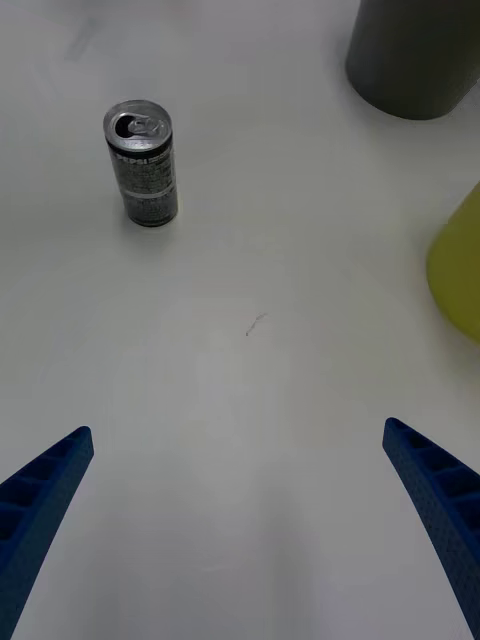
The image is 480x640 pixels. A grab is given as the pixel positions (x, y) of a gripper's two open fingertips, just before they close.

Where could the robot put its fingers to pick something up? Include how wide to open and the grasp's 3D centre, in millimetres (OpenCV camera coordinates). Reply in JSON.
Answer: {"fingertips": [[95, 155], [185, 149]], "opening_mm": 72, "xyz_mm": [-77, -139, 320]}

